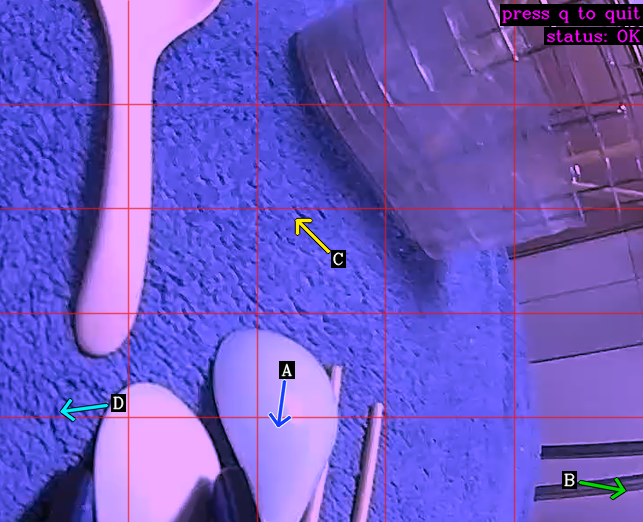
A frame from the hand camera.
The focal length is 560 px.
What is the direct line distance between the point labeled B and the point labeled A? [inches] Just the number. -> 24.4
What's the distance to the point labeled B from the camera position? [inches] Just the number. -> 22.3
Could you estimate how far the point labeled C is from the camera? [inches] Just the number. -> 8.1
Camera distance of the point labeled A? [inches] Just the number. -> 5.6
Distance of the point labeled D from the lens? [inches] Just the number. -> 4.2
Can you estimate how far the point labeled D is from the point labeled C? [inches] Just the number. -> 4.7
